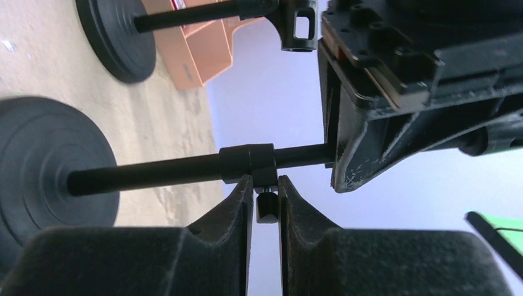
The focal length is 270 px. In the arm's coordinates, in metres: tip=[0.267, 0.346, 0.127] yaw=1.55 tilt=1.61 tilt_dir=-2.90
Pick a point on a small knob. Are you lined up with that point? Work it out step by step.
Small knob: pixel (266, 208)
Spot straight below the gripper: (263, 179)
Error right in the image ≈ 0.006 m
Error up in the image ≈ -0.016 m
Image right, in the arm's axes = (cos(yaw), sin(yaw)) = (cos(1.55), sin(1.55)) = (0.021, 1.000)
Image up, in the arm's axes = (-sin(yaw), cos(yaw)) = (-1.000, 0.021)
Move = error right × image right + error up × image up = 0.006 × (0.021, 1.000) + (-0.016) × (-1.000, 0.021) = (0.016, 0.006) m
New position = tip + move = (0.267, 0.346) + (0.016, 0.006) = (0.283, 0.352) m
Distance to move = √(0.016² + 0.006²) = 0.017 m
Lined up (within 0.02 m)? 0.017 < 0.02, so yes
